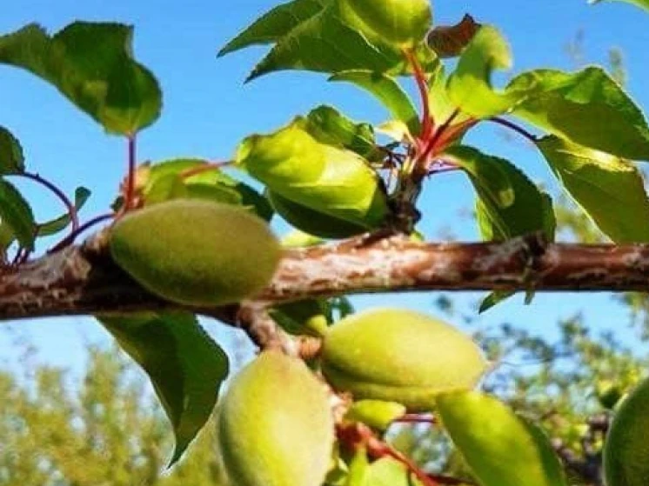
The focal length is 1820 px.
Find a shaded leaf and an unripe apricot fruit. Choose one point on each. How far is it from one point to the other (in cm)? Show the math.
Shaded leaf: at (590, 115), depth ~ 36.3 cm
Unripe apricot fruit: at (196, 252), depth ~ 31.8 cm
Offset in the image plane ~ 7.7 cm
Depth offset = 36.3 - 31.8 = 4.5 cm
Total distance = sqrt(offset in the image plane**2 + depth offset**2) = sqrt(7.7**2 + 4.5**2) = 8.9 cm
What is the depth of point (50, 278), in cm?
33.4
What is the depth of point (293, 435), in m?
0.316
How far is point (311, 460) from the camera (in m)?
0.318
